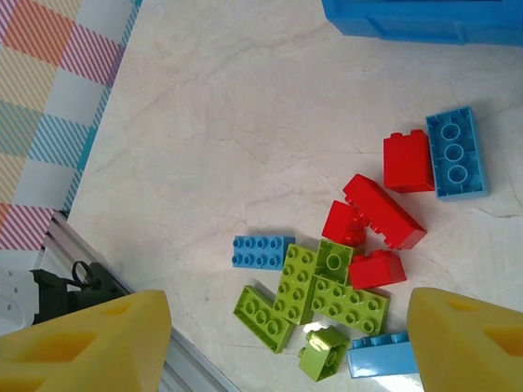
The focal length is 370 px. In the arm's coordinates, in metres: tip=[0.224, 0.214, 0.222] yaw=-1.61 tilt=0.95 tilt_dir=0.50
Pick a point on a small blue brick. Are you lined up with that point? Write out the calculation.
Small blue brick: pixel (255, 251)
Where the gripper would land if lowered straight down: (462, 293)
Offset right in the picture ≈ -0.178 m
Offset up in the picture ≈ 0.038 m
Picture right, in the arm's axes = (cos(yaw), sin(yaw)) = (cos(-1.61), sin(-1.61)) = (-0.039, -0.999)
Picture up, in the arm's axes = (-sin(yaw), cos(yaw)) = (0.999, -0.039)
Move = offset right × picture right + offset up × picture up = -0.178 × (-0.039, -0.999) + 0.038 × (0.999, -0.039) = (0.045, 0.176) m
Goal = tip + move = (0.224, 0.214) + (0.045, 0.176) = (0.269, 0.390) m
Length of the move = √(0.045² + 0.176²) = 0.182 m
Lined up (within 0.02 m)? 0.182 ≥ 0.02, so no
